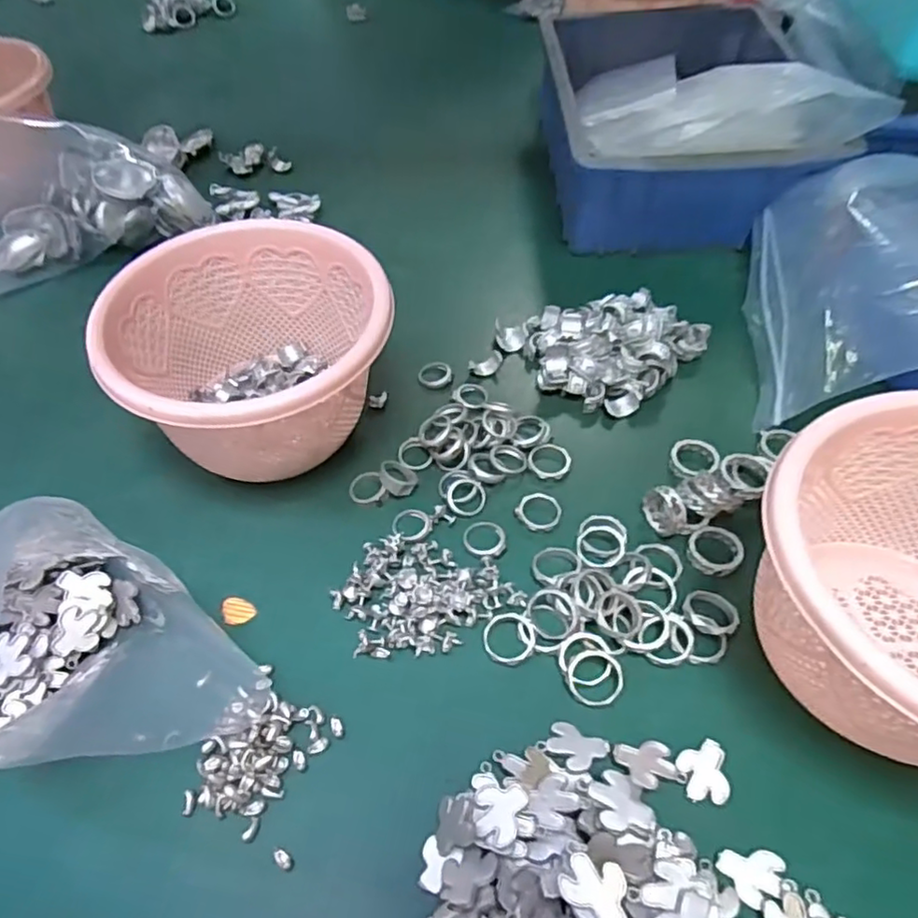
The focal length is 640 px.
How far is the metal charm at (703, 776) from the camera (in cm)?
26.4
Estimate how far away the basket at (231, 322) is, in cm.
36.2
